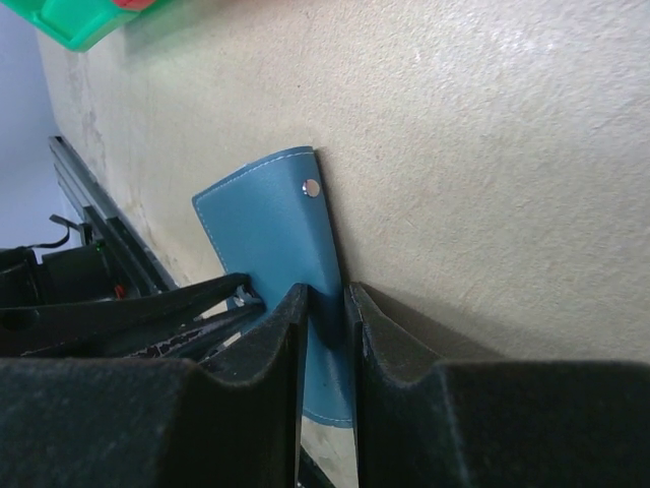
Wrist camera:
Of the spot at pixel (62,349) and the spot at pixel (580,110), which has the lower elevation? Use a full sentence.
The one that's lower is the spot at pixel (580,110).
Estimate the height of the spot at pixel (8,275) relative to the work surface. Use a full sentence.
The spot at pixel (8,275) is 10.1 cm above the work surface.
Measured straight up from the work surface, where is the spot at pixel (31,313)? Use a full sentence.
Relative to the work surface, the height of the spot at pixel (31,313) is 9.6 cm.
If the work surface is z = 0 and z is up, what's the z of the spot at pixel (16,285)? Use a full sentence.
The spot at pixel (16,285) is 9.8 cm above the work surface.
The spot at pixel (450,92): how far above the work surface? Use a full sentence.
Relative to the work surface, the height of the spot at pixel (450,92) is 0.0 cm.
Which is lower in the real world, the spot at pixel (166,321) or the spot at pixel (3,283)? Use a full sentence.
Of the spot at pixel (166,321) and the spot at pixel (3,283), the spot at pixel (166,321) is lower.
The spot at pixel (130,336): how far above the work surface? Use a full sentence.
Measured up from the work surface, the spot at pixel (130,336) is at 7.1 cm.
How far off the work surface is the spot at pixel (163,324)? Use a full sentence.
The spot at pixel (163,324) is 5.9 cm above the work surface.
